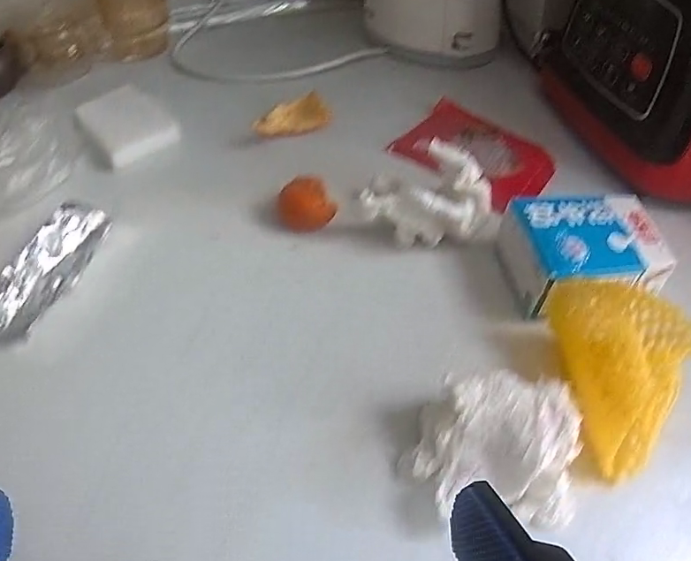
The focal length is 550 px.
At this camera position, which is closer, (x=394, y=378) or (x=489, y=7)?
(x=394, y=378)

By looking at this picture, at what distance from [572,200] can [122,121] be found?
350 millimetres

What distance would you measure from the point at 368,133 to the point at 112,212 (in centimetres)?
21.1

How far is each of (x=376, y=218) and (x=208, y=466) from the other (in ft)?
0.655

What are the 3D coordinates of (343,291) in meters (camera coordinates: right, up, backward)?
(-0.001, -0.007, -0.329)

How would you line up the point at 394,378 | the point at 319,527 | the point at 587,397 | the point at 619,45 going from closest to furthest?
1. the point at 319,527
2. the point at 587,397
3. the point at 394,378
4. the point at 619,45

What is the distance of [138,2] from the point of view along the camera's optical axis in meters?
0.486

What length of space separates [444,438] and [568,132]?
34.0cm

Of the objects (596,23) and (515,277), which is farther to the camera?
(596,23)

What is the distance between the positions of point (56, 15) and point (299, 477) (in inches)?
20.50

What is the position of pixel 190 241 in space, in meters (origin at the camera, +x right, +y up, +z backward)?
(-0.102, 0.027, -0.352)

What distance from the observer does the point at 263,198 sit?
0.381 metres

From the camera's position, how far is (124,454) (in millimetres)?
253

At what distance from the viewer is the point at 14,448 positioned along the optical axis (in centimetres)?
24.8

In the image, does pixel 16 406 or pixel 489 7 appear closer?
pixel 16 406

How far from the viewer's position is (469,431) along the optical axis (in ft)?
0.801

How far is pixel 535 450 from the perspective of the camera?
0.763 ft

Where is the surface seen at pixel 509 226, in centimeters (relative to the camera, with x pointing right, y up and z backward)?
(10.4, 3.5, -33.3)

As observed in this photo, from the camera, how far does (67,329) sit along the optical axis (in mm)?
302

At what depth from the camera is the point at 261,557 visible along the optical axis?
0.225 m

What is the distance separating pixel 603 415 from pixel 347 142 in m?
0.281

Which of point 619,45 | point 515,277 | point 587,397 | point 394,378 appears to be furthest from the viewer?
point 619,45

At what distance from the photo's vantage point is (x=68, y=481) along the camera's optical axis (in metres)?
0.240
